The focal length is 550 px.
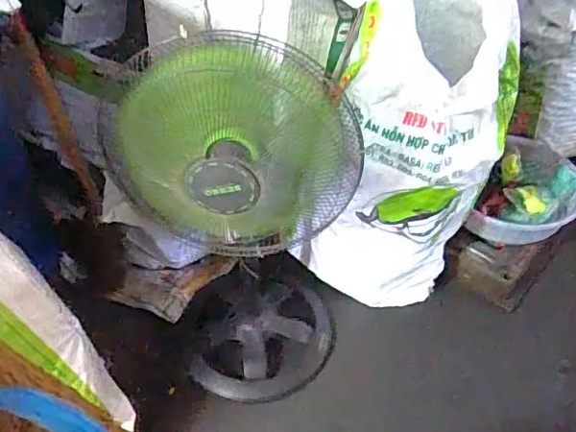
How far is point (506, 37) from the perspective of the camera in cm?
105.6

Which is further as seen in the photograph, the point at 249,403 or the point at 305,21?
the point at 249,403

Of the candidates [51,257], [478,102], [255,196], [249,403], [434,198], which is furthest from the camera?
[51,257]

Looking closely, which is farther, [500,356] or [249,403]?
[500,356]

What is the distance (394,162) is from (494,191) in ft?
1.92

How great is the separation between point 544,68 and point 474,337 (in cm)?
90.4

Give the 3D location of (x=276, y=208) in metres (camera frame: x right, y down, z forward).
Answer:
(-0.021, -0.014, 1.050)

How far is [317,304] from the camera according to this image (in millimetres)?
1473

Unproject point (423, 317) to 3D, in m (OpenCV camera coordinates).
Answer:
(0.373, 0.278, 1.520)

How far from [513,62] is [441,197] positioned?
12.09 inches

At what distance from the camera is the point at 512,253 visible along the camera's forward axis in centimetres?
152.4

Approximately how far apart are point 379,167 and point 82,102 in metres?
0.78

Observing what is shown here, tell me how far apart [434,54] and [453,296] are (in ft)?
2.17

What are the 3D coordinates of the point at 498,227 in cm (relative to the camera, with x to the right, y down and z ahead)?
(58.1, 3.0, 152.7)

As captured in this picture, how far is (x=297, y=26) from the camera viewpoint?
111.1cm

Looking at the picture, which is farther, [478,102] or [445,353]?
[445,353]

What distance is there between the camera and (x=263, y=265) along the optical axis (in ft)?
4.84

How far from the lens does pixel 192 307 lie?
1475mm

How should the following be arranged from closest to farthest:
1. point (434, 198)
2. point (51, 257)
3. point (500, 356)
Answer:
point (434, 198) → point (500, 356) → point (51, 257)

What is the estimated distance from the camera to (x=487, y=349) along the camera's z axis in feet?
4.88

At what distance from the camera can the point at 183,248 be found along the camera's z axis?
153.3 cm

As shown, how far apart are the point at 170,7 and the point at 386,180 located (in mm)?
583

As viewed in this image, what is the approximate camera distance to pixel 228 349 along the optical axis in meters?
1.36
